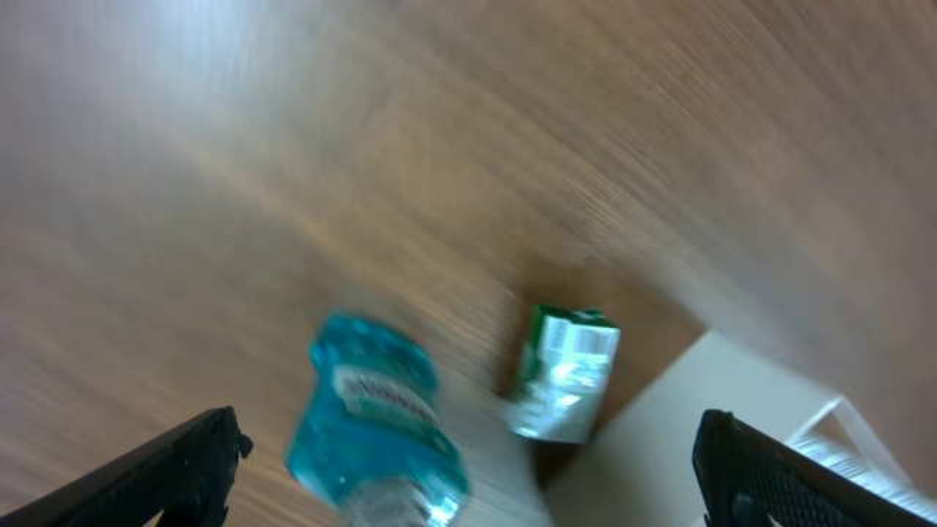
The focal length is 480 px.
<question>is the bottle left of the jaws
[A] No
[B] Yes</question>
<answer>B</answer>
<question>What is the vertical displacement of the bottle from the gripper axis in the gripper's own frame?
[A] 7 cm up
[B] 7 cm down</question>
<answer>B</answer>
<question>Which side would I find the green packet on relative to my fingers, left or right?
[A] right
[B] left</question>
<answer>A</answer>
